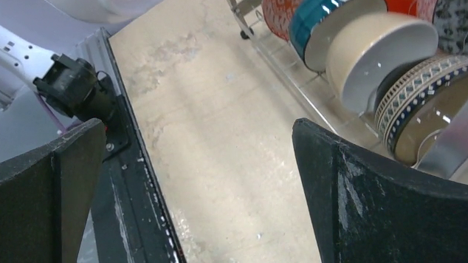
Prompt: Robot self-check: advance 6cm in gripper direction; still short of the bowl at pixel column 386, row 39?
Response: Yes

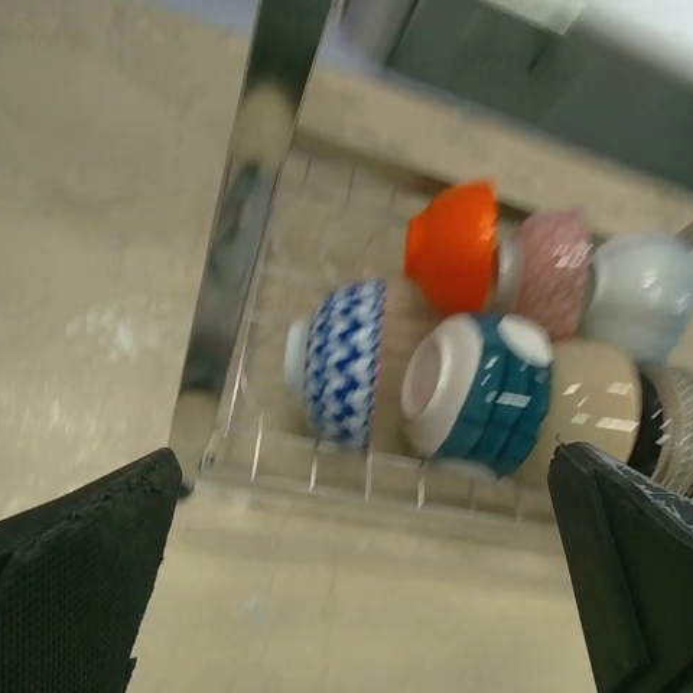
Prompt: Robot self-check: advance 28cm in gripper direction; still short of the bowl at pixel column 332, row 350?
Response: No

